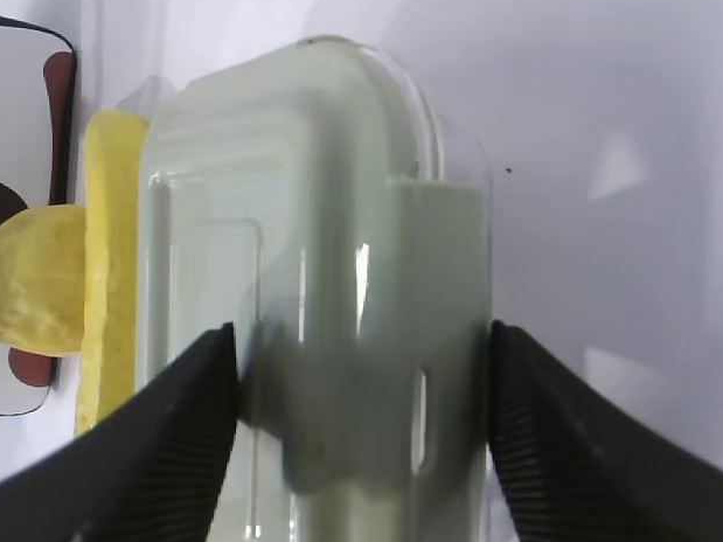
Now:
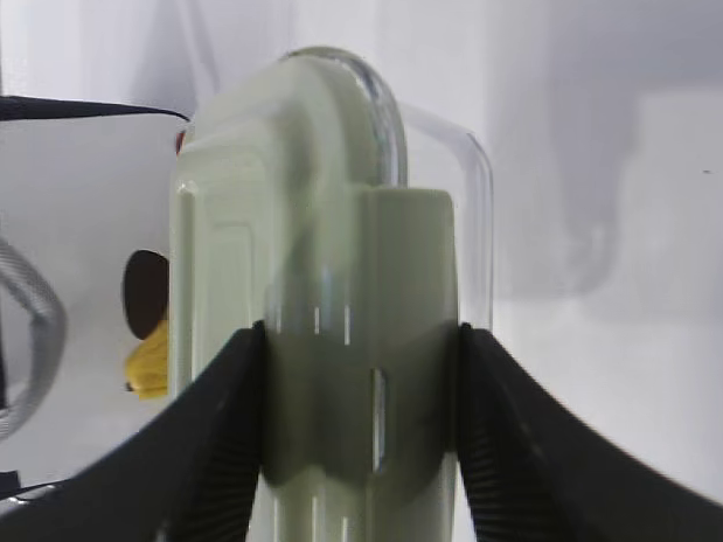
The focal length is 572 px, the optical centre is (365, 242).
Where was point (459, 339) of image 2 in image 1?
on the gripper
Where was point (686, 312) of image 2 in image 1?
hidden
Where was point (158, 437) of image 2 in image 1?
on the gripper
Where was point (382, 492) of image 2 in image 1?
moved
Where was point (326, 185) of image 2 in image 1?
moved
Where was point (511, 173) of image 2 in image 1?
hidden
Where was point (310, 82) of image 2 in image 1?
moved
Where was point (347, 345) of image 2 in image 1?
moved
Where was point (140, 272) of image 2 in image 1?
out of view
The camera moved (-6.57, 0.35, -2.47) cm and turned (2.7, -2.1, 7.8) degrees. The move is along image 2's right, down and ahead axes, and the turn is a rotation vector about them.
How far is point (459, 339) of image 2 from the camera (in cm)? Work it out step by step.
In image 1: it moves with the camera, so can't triangulate
Depth by eye: about 11.0 cm
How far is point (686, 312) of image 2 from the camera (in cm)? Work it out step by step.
In image 1: hidden, so can't triangulate
Depth by eye: about 18.1 cm
